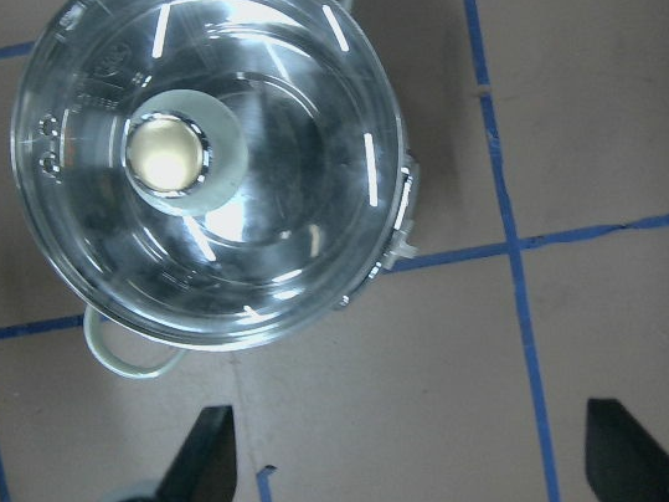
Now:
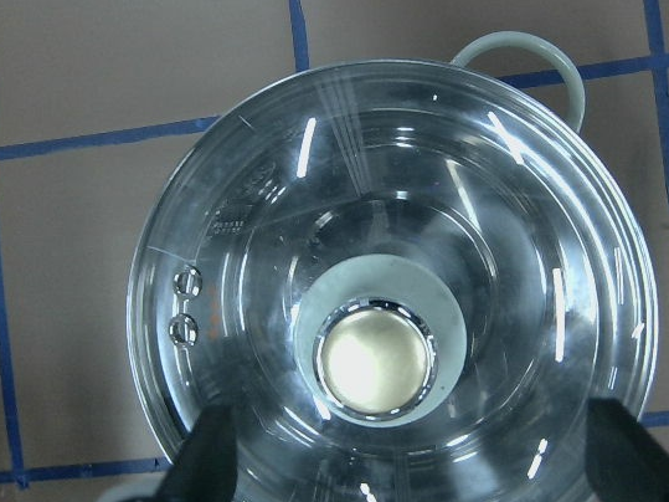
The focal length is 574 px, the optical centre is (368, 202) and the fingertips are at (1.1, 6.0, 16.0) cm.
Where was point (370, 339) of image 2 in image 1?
[162, 137]
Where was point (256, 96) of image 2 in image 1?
out of view
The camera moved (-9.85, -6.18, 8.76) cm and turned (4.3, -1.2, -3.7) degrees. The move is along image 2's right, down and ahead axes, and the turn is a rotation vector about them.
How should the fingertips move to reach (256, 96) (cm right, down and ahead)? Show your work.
Same point in image 1: out of view, so can't triangulate
Estimated depth ≈ 26.8 cm
Right of the camera = (x - centre x) · depth / focal length = (256 - 368) · 26.8 / 574 = -5.2 cm
Down from the camera = (y - centre y) · depth / focal length = (96 - 202) · 26.8 / 574 = -4.9 cm
Offset = (right, down, depth) - fingertips = (-5.2, -4.9, 26.8) - (1.1, 6.0, 16.0) = (-6.3, -10.9, 10.8) cm
Would the fingertips close on that exact spot? no
